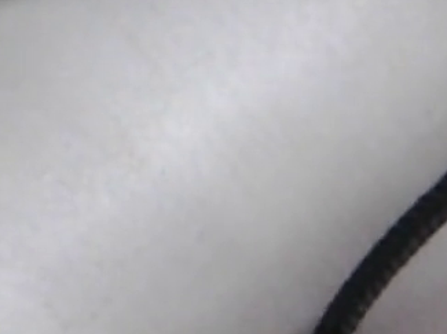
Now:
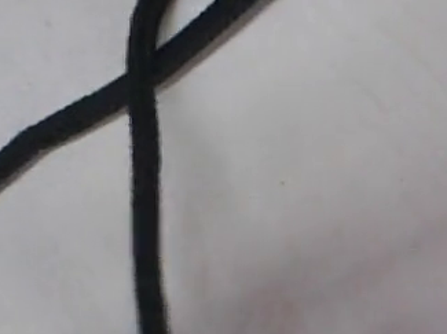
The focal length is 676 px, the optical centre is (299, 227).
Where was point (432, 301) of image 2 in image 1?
out of view
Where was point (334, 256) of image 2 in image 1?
out of view
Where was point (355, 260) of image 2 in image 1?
out of view
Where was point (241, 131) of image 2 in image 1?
out of view
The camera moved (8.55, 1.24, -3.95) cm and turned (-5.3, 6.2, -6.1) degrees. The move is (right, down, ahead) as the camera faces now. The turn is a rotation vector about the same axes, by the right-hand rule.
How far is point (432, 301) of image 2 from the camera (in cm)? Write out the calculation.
Match in image 1: out of view, so can't triangulate
Depth by eye ≈ 18.2 cm
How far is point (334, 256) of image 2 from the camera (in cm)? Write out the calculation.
Match in image 1: out of view, so can't triangulate
Depth by eye ≈ 17.8 cm
